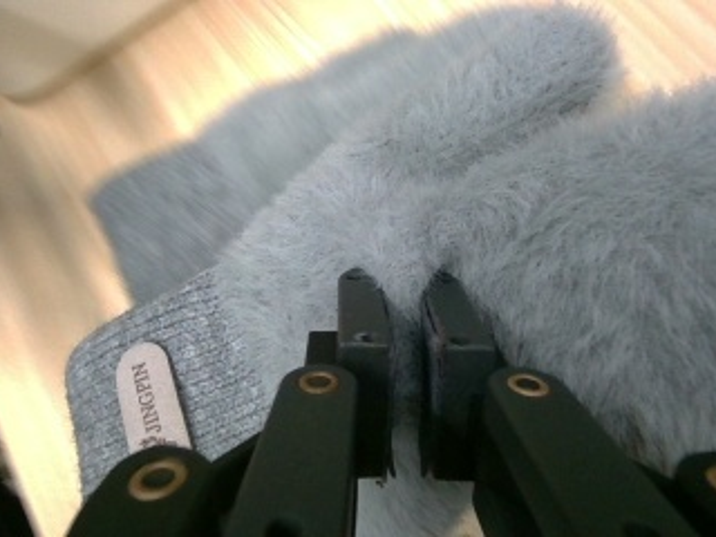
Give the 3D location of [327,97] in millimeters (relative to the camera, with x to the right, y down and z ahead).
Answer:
(-13, -74, 211)

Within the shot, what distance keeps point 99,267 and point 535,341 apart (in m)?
0.21

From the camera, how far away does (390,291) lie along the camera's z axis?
4.04 inches

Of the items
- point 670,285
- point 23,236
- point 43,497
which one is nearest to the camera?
point 670,285

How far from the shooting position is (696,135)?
106mm

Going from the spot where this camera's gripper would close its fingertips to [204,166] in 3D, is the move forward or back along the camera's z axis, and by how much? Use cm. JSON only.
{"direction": "forward", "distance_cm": 10.1}

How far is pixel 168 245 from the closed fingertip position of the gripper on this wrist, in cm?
13.1

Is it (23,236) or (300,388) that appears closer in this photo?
(300,388)

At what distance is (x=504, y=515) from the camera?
6.5cm

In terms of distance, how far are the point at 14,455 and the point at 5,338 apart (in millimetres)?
54

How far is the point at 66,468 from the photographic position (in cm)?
20.3

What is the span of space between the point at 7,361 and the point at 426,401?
22.4cm

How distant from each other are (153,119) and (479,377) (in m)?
0.23

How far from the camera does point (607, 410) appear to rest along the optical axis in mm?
85

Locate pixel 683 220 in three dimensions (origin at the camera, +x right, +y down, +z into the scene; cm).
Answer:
(6.1, -0.9, 9.2)

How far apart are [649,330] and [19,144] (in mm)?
298

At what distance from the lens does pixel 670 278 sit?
8.9 centimetres

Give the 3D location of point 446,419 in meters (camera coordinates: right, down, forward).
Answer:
(0.014, 0.024, 0.078)

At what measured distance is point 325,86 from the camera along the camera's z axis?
216 millimetres

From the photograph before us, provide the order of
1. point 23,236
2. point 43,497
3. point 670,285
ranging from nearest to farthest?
point 670,285
point 43,497
point 23,236

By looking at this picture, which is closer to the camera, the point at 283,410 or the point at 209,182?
the point at 283,410

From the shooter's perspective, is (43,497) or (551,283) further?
(43,497)

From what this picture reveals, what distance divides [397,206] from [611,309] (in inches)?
2.07

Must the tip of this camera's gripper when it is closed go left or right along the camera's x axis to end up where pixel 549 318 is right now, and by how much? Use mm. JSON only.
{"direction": "right", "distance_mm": 30}

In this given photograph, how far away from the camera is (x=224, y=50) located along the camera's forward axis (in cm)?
25.2

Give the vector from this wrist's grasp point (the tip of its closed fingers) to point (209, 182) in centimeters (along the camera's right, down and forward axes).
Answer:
(-7.1, -4.4, 9.9)

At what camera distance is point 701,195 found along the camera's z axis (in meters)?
0.09
